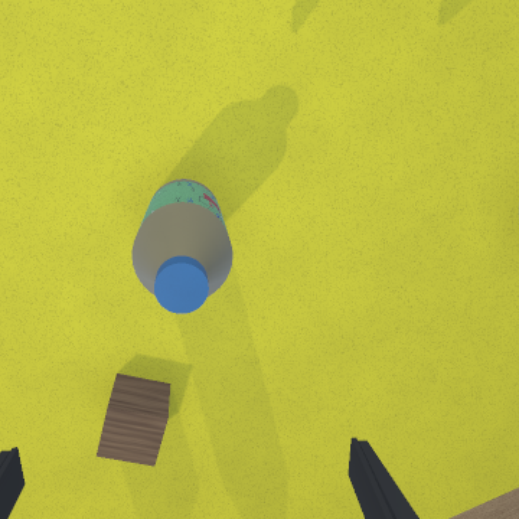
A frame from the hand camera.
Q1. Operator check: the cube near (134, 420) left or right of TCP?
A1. left

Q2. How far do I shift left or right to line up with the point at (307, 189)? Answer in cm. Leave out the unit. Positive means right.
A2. +9.9

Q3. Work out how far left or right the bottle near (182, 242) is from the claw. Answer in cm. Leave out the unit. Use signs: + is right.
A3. -0.9

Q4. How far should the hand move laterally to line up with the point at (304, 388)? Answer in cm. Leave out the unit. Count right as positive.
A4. +11.1

